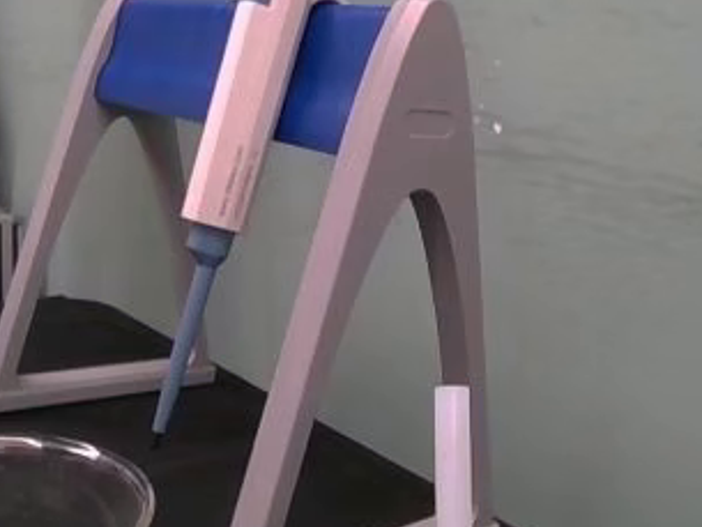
**What's the depth of the spot at (565, 431) in this frame?**
~79.4 cm

**I want to know how far the spot at (507, 344) is from the camera.**
~83.8 cm

**How far away does the spot at (288, 212) sit from the point where this was shot?**
~107.7 cm

**i need the depth for the spot at (357, 254)**
~37.5 cm

**Order the spot at (205, 507) and the spot at (571, 353) by distance to the camera: which is closest?**
the spot at (205, 507)

**Can you tell if the spot at (696, 245) is more than 100 cm away from the camera? Answer yes or no.**
no

